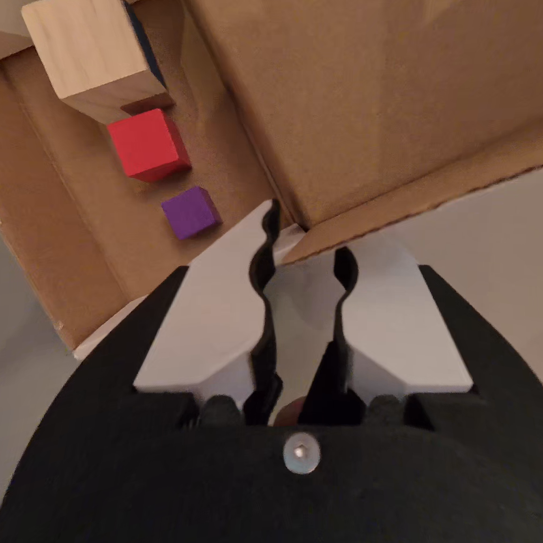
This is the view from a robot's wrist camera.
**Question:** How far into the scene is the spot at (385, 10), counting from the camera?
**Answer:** Around 7.6 cm

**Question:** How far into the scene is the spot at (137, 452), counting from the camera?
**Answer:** Around 5.6 cm

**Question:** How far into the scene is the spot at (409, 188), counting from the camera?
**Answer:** Around 8.2 cm

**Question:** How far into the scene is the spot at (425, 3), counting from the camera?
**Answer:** Around 6.9 cm

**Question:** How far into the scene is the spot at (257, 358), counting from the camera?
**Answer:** Around 7.3 cm

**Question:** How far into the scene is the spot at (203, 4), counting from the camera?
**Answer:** Around 11.0 cm

